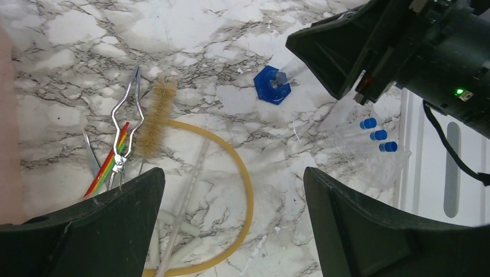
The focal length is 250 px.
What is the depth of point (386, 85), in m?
0.180
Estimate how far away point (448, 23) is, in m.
0.153
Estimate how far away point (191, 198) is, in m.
0.306
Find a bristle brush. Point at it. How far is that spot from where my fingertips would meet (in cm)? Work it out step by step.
Where the fingertips would meet: pixel (235, 173), depth ≈ 14.9 cm
Bristle brush: pixel (152, 129), depth ≈ 27.7 cm
Forward = object depth − fingertip depth = 27.7 − 14.9 = 12.8 cm
Right of the fingertips ≈ -9.8 cm
Down from the fingertips ≈ -3.2 cm
Straight-line distance = √(forward² + right² + down²) = √(12.8² + (-9.8)² + (-3.2)²) = 16.4 cm
